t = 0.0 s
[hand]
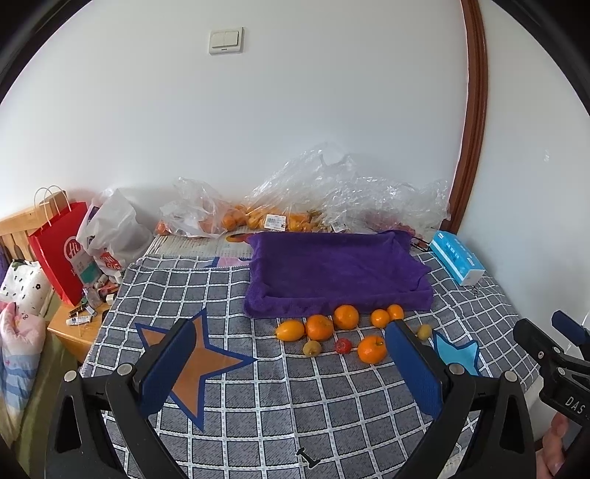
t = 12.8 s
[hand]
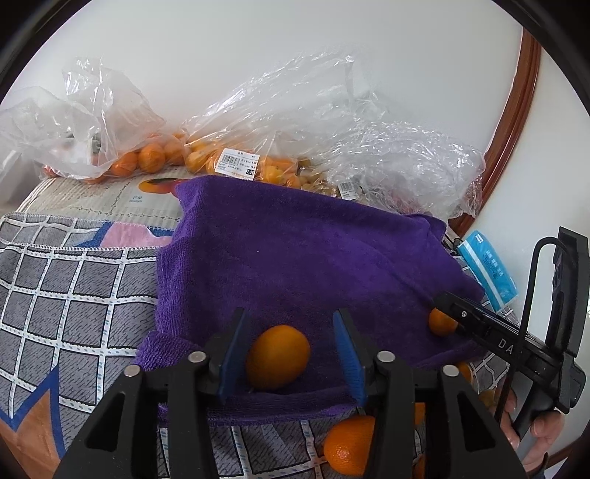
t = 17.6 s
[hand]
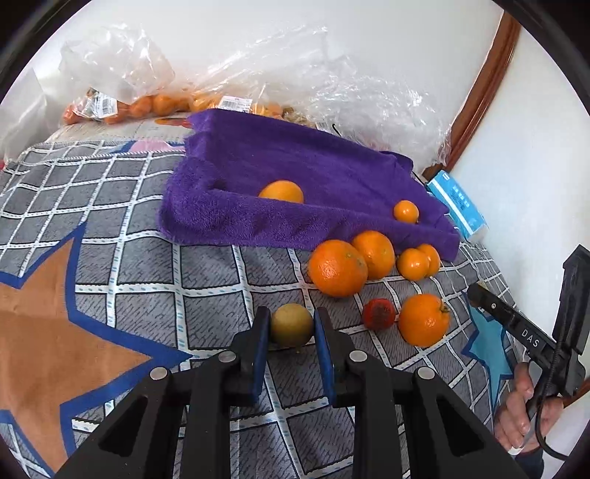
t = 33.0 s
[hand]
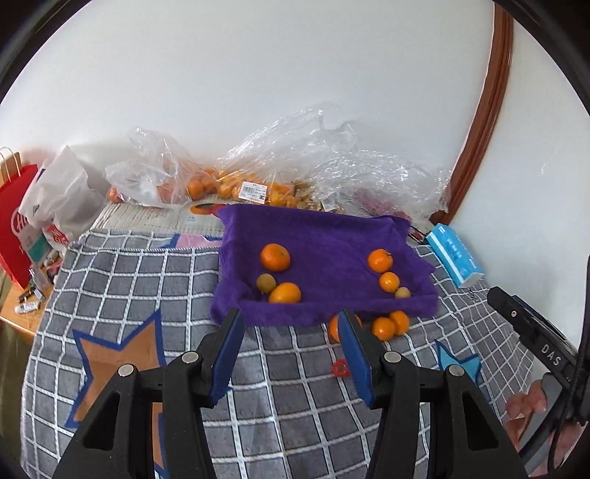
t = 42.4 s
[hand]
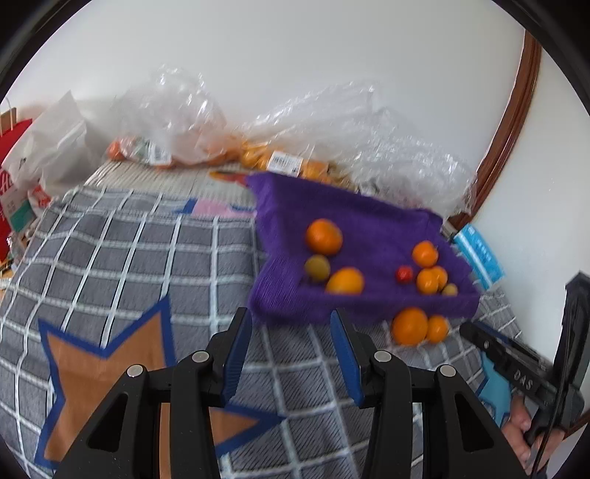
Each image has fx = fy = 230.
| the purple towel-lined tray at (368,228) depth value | 34.0 cm |
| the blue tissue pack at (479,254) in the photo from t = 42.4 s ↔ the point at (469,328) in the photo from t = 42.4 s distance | 32.3 cm |
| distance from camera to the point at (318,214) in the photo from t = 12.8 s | 25.6 cm |
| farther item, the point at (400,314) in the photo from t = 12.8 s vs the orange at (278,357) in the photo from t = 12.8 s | The point at (400,314) in the photo from t = 12.8 s |
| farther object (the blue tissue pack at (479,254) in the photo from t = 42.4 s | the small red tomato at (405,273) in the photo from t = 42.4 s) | The blue tissue pack |
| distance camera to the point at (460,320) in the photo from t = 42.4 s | 26.0 cm |
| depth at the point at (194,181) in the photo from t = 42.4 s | 28.8 cm |
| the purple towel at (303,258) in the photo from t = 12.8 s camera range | 21.3 cm |
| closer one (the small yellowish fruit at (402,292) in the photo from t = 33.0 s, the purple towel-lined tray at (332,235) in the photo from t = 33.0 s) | The small yellowish fruit |
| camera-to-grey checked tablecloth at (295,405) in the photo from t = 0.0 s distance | 23.2 cm |
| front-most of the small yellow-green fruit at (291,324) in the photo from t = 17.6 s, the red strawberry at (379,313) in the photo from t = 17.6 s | The small yellow-green fruit |
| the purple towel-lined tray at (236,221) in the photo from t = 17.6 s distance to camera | 14.0 cm |
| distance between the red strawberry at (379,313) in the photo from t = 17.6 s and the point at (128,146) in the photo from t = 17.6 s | 29.5 cm |
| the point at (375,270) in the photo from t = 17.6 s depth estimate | 16.8 cm |
